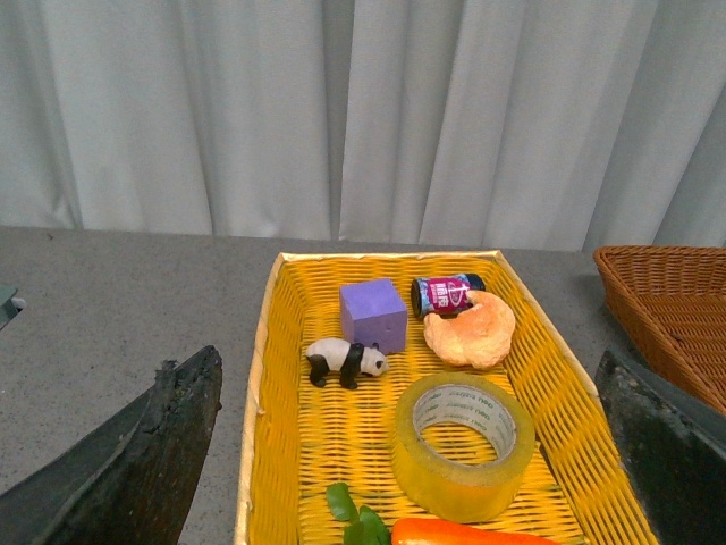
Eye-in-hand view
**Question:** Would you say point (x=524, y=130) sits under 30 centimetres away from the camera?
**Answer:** no

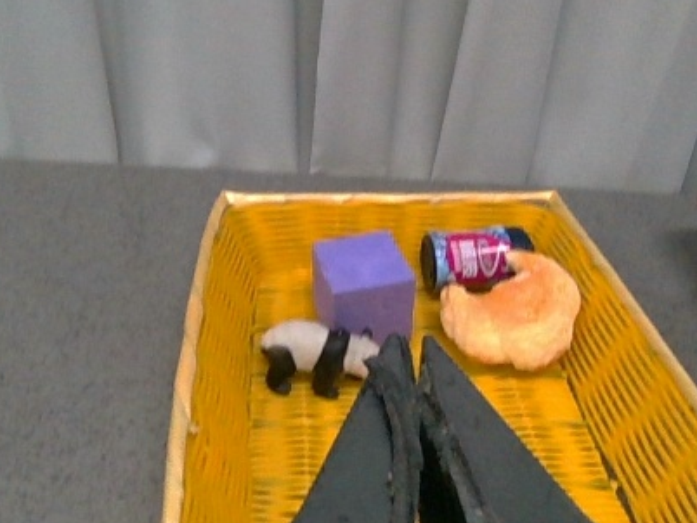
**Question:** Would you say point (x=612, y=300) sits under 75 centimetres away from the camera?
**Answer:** yes

